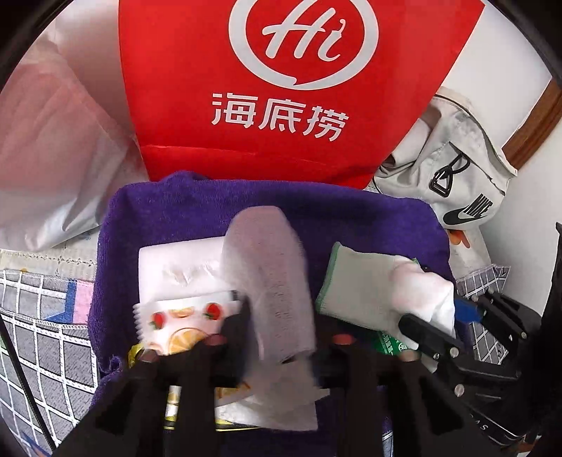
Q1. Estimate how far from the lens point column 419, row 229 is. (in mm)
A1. It's about 213 mm away.

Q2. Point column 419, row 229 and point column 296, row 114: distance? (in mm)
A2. roughly 189 mm

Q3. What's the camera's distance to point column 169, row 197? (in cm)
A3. Looks like 14.3 cm.

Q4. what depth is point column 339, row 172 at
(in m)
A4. It's roughly 0.183 m from the lens.

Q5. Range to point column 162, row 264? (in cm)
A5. Looks like 12.1 cm.

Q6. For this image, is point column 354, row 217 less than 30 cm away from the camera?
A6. Yes

